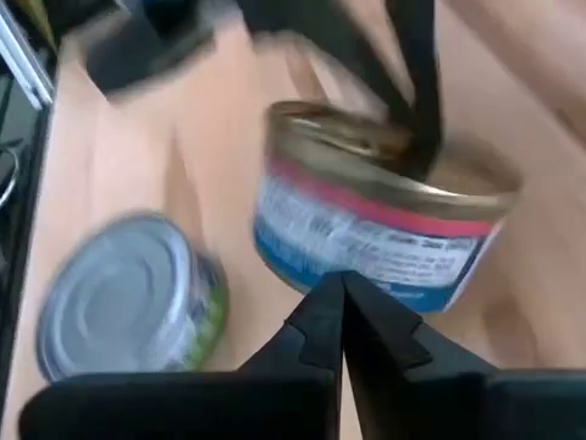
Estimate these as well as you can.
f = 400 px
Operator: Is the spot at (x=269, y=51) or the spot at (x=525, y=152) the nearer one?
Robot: spot at (x=525, y=152)
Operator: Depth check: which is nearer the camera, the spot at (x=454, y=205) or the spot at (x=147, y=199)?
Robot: spot at (x=454, y=205)
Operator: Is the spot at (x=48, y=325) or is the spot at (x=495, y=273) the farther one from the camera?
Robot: spot at (x=48, y=325)
